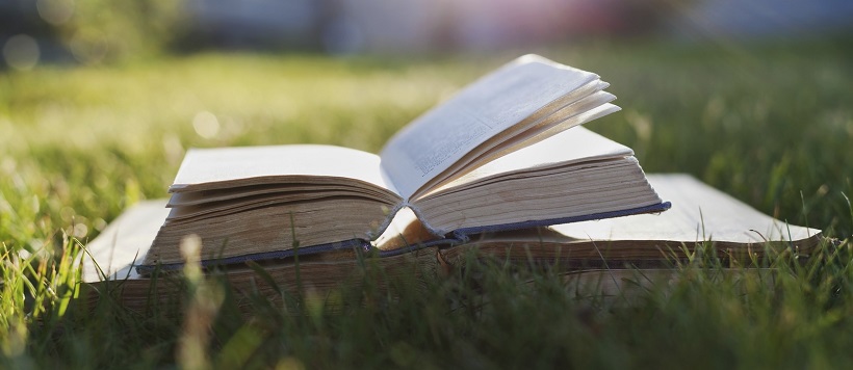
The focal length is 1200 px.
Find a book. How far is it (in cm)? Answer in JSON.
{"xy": [545, 247], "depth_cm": 60.1}
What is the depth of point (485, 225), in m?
0.600
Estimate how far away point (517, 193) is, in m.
0.600
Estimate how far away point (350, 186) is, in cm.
59.8
